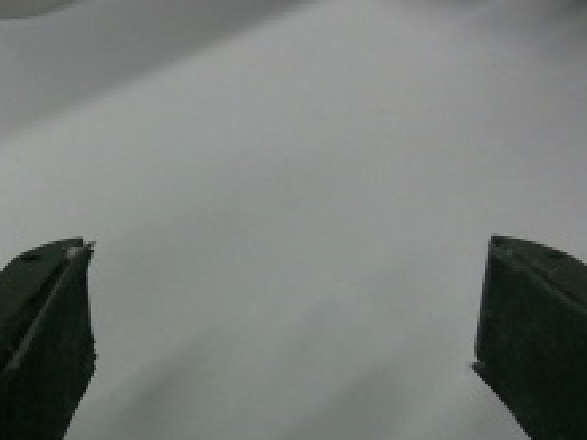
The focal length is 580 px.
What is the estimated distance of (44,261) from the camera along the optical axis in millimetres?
81

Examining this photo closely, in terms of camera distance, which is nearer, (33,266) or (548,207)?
(33,266)

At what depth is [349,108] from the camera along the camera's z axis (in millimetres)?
176

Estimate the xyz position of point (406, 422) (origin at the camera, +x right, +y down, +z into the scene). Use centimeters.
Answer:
(2.3, 4.2, 12.1)

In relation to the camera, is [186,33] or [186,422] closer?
[186,422]

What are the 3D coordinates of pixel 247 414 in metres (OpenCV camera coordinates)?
(-0.010, 0.040, 0.118)

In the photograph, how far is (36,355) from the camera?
68mm

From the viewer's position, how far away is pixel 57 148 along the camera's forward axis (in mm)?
154

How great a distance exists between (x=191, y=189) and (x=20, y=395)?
0.091m

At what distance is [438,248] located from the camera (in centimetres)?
14.9

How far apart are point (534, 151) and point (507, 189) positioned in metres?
0.019

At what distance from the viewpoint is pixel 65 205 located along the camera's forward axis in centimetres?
14.3

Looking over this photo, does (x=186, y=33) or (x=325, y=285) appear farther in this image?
(x=186, y=33)

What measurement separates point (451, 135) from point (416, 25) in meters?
0.052

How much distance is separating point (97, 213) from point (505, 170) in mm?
111

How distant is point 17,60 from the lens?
0.174 meters

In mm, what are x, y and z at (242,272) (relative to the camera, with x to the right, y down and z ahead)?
(-12, 12, 138)

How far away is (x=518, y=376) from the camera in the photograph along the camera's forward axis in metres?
0.088

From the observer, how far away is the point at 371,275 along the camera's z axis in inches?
5.58

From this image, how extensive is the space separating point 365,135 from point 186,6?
0.080m

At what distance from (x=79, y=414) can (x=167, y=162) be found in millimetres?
70

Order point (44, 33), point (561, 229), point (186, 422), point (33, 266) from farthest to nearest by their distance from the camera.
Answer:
1. point (44, 33)
2. point (561, 229)
3. point (186, 422)
4. point (33, 266)

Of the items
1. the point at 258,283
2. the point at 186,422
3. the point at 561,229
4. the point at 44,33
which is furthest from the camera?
the point at 44,33
